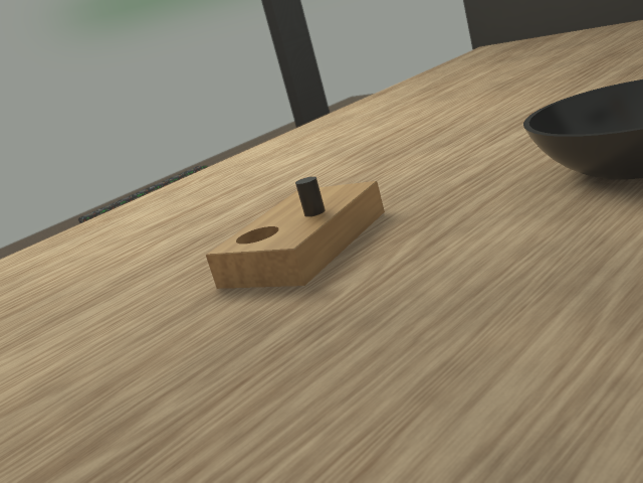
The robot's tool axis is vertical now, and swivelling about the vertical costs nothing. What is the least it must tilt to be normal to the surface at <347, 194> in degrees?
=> 0
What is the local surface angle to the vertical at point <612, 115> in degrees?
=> 37
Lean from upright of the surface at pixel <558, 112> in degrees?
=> 22
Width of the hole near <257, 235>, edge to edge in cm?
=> 2.2
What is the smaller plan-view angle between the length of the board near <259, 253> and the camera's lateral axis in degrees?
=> 61
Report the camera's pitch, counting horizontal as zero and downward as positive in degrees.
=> 18
